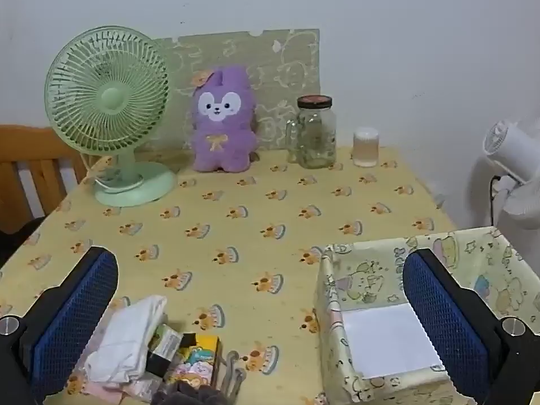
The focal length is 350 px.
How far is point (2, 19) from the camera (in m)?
0.696
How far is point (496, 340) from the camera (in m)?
0.058
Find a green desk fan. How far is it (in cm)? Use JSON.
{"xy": [106, 84], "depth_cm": 49.1}
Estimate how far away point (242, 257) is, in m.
0.459
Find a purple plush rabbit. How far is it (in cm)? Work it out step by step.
Pixel: (222, 102)
Edges: (223, 66), (223, 169)
Size in the image = 169 - 66 = 103 px
Actual size ≈ 22.1 cm
Depth = focal length × actual size / size in the image = 350 × 22.1 / 103 = 75.1 cm
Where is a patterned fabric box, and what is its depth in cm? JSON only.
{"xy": [361, 274], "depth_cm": 31.4}
